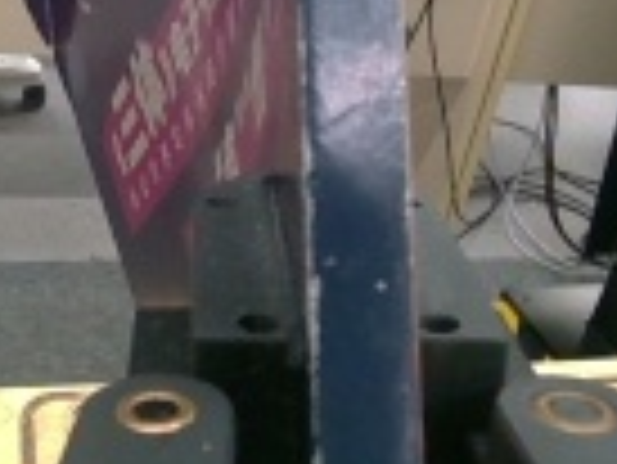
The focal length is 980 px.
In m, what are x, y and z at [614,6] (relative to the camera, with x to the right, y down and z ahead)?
(0.523, -0.390, 1.739)

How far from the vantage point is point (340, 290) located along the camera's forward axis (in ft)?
0.22

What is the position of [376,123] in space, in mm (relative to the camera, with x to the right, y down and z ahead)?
(5, -8, 69)

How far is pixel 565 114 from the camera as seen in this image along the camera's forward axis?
2.38m

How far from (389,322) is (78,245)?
1.60 m

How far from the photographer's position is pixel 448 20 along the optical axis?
1.66 meters

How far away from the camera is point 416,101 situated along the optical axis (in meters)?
1.76

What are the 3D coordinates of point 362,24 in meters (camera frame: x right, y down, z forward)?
(0.004, -0.015, 0.069)

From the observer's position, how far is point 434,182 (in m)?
1.87

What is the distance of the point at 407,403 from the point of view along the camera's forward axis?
6.9 cm

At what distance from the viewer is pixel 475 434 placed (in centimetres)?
7.9

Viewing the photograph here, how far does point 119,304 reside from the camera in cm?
151.1

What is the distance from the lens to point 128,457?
0.07m
